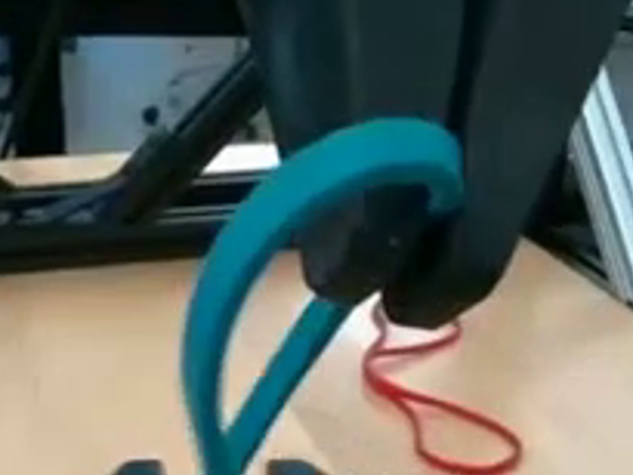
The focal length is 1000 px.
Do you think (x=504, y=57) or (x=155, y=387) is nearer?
(x=504, y=57)

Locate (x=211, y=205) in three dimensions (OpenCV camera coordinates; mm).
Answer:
(-56, -17, 530)

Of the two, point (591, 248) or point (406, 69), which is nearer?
point (406, 69)

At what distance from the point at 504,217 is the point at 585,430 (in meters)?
0.341

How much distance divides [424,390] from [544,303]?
0.109 metres

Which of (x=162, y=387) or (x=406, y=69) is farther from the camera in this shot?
(x=162, y=387)

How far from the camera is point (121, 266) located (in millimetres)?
492

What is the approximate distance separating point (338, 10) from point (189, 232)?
43.5cm

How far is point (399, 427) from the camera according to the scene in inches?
15.02

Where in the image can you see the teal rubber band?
[279, 309]

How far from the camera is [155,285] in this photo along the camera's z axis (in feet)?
1.560

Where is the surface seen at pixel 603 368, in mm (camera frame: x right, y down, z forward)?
(116, 56, 439)

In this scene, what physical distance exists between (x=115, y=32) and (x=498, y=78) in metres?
0.932

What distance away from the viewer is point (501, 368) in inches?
16.95

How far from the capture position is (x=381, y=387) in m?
0.407

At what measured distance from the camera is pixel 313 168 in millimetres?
69

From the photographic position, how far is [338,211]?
73 millimetres

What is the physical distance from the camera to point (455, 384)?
416mm
